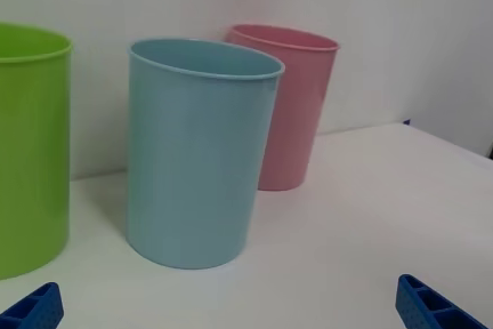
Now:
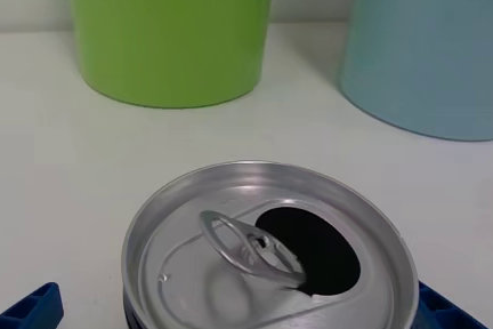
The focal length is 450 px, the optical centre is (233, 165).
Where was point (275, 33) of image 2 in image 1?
[79, 191]
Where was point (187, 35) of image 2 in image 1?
[8, 232]
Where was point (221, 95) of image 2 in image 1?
[39, 262]
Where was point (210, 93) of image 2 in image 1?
[30, 263]
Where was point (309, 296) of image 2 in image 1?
out of view
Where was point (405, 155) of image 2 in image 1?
[167, 287]
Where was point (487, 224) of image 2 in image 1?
[209, 328]
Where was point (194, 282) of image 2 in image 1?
out of view
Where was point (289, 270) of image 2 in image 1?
out of view
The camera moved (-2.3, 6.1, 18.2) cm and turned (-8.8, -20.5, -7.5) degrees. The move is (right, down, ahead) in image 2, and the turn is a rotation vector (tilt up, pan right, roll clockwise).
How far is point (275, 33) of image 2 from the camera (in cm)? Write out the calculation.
Same point in image 1: (79, 191)
Lens distortion: small
Corrected for the turn = (79, 191) rotated by (8.8, 20.5, 7.5) degrees = (248, 113)
Shift in y = 113 - 33 = 80 px
Pixels from centre = 113 - 165 = -52 px
Depth = (focal length * move down - pixels from centre * move ahead) / shift = (450 * 6.1 - (-52) * 18.2) / 80 = (2745 - (-946.4)) / 80 = 3691.4 / 80 = 46.1 cm
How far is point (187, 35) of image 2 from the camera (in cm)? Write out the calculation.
Same point in image 1: (8, 232)
Lens distortion: small
Corrected for the turn = (8, 232) rotated by (8.8, 20.5, 7.5) degrees = (184, 142)
Shift in y = 142 - 35 = 107 px
Pixels from centre = 142 - 165 = -23 px
Depth = (focal length * move down - pixels from centre * move ahead) / shift = (450 * 6.1 - (-23) * 18.2) / 107 = (2745 - (-418.6)) / 107 = 3163.6 / 107 = 29.6 cm
